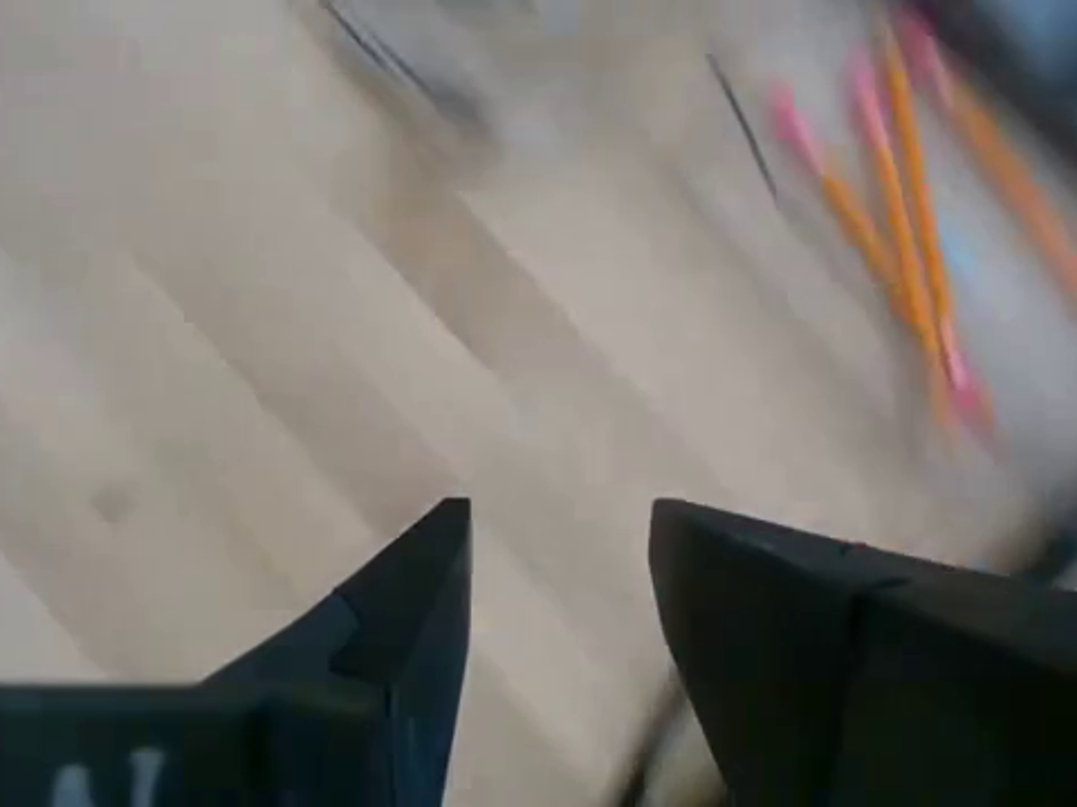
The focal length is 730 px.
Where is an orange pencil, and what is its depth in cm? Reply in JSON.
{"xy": [997, 160], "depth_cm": 36.4}
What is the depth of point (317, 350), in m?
0.37
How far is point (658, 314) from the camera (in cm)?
36.6
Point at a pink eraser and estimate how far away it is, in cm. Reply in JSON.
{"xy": [793, 133], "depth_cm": 37.4}
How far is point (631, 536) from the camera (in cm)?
35.3
